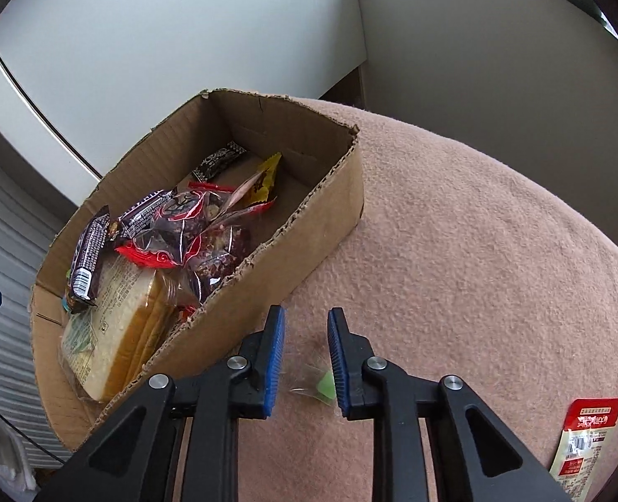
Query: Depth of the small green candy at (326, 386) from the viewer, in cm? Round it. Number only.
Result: 11
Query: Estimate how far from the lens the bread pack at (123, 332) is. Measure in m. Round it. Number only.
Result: 0.11
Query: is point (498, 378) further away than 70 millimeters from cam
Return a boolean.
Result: True
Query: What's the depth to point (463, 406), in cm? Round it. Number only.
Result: 5
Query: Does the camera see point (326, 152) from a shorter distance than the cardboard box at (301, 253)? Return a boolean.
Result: False
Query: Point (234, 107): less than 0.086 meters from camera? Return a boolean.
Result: False
